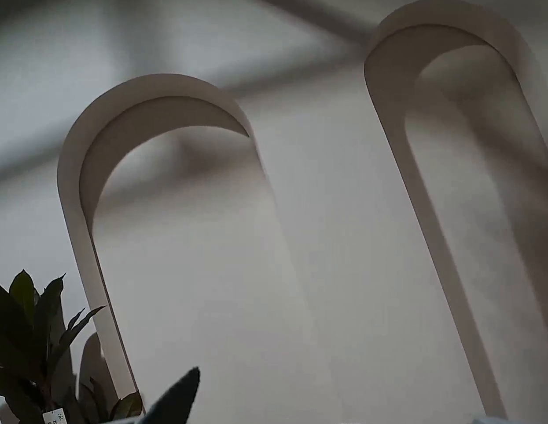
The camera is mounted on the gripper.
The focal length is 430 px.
<question>Depth reading at the surface at (x=423, y=183)?
(a) 0.94 meters
(b) 1.32 meters
(c) 1.87 meters</question>
<answer>(c) 1.87 meters</answer>
<question>At what distance from the camera does the surface at (x=12, y=189) appear?
(a) 0.76 meters
(b) 1.15 meters
(c) 1.74 meters
(d) 0.50 meters</question>
<answer>(c) 1.74 meters</answer>
<question>How far off is the surface at (x=267, y=355) from whoever took this picture?
(a) 1.71 meters
(b) 3.57 meters</question>
<answer>(a) 1.71 meters</answer>
